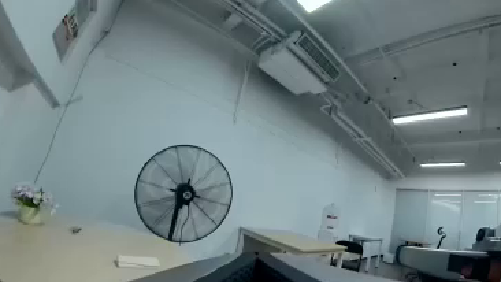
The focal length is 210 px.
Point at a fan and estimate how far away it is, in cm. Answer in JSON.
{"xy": [181, 188], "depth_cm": 163.1}
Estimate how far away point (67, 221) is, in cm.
90.6
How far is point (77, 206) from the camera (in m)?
1.58
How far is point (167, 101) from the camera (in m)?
2.23
